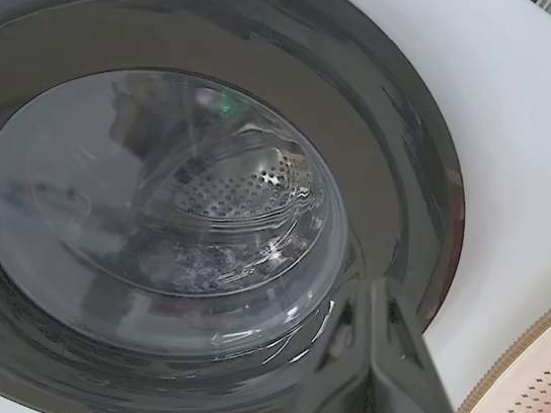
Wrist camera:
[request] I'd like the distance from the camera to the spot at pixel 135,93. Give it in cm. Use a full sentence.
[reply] The range from the camera to the spot at pixel 135,93 is 45.1 cm.
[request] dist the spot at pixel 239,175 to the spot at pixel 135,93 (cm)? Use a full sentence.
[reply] distance from the spot at pixel 239,175 to the spot at pixel 135,93 is roughly 11.2 cm
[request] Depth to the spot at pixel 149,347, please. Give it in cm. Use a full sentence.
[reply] The range from the camera to the spot at pixel 149,347 is 56.6 cm.
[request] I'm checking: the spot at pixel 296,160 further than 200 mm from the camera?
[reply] yes
